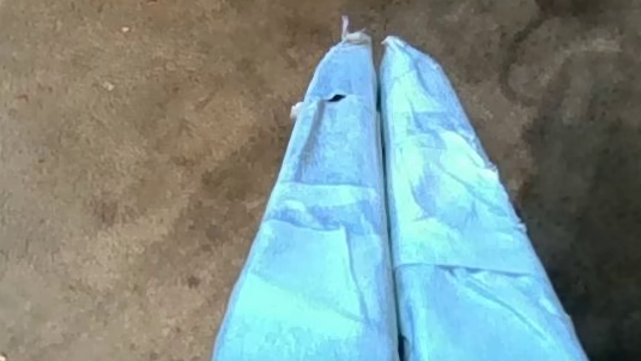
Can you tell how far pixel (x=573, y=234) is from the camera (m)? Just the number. 0.580
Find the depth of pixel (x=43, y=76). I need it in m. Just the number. 0.561
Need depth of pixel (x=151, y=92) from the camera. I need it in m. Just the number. 0.562
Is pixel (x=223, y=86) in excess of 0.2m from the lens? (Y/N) Y
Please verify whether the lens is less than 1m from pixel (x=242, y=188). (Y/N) Y
